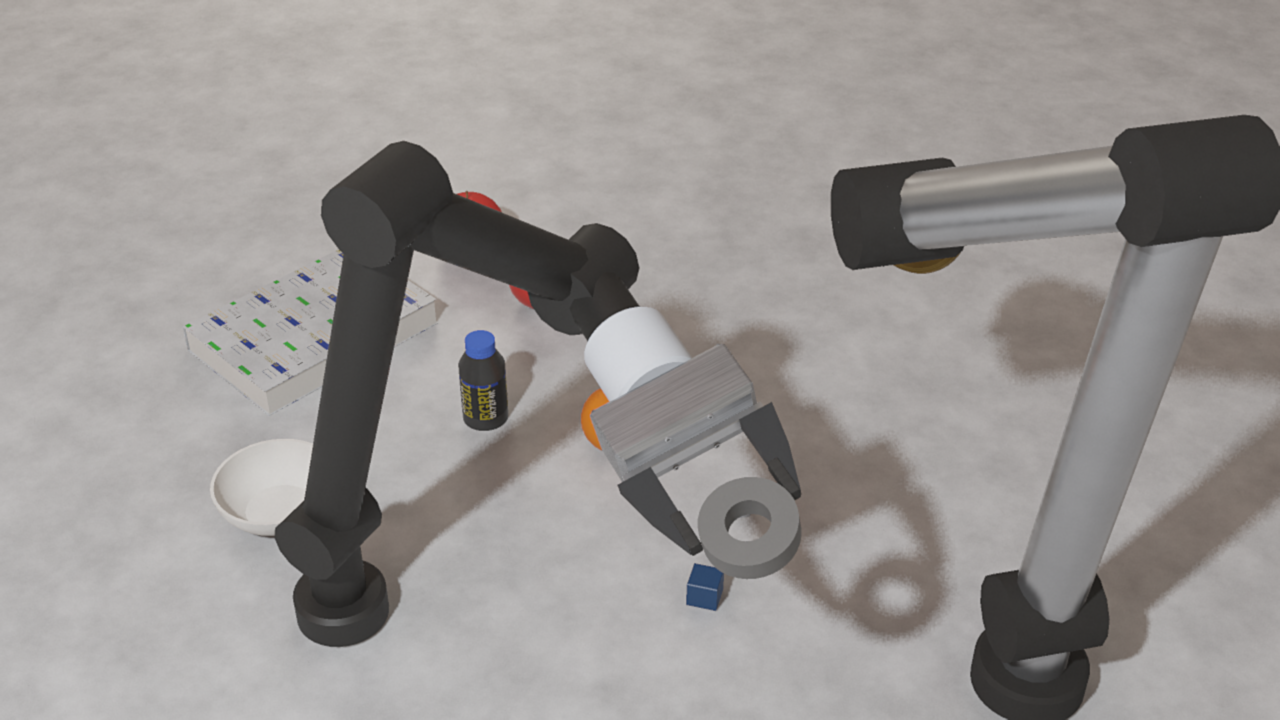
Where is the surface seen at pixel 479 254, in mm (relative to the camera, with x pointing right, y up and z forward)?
(-114, 75, 1136)

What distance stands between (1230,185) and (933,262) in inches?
14.27

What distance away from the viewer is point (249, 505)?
153.0 centimetres

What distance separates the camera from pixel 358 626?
1384 mm

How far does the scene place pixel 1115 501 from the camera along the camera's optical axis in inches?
46.19

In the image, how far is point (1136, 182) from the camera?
980mm

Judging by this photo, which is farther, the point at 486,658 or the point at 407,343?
the point at 407,343

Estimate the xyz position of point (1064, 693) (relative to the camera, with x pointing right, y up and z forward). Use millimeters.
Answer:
(349, -274, 1315)

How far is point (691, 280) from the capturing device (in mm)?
1825

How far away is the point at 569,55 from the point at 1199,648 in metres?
1.234

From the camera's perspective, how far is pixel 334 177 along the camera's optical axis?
6.542 ft

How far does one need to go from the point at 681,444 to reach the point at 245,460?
0.580m

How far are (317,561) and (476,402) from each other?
0.311m

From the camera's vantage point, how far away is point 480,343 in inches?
61.86

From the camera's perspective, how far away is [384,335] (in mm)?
1161

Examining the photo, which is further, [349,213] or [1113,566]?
[1113,566]

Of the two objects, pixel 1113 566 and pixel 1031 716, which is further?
pixel 1113 566
